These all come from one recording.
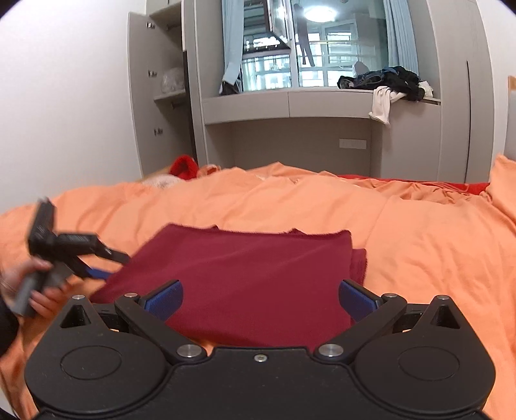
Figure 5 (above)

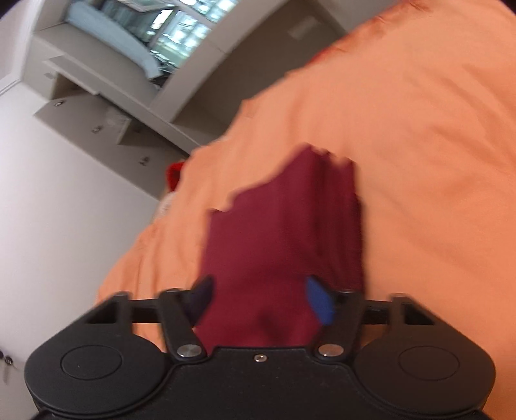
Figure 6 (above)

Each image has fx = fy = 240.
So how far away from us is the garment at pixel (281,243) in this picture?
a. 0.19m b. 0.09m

a

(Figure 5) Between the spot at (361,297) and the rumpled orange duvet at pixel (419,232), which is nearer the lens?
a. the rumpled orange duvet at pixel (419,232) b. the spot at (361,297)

b

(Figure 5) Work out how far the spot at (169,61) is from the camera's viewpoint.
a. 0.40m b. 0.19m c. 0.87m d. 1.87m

d

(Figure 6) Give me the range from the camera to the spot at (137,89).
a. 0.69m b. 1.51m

b

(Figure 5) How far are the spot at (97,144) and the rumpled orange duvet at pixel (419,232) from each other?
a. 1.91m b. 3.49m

a

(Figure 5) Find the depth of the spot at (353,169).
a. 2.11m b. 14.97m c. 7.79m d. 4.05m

a

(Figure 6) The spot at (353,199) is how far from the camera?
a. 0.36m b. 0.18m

b

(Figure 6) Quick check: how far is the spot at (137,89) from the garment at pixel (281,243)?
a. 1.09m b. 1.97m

b

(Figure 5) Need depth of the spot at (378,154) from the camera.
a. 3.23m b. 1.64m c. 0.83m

b

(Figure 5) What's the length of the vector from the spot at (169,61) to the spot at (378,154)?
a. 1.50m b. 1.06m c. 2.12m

c

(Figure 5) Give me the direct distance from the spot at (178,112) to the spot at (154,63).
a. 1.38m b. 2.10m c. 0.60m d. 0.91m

c

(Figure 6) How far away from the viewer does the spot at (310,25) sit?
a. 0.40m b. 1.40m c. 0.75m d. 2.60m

b

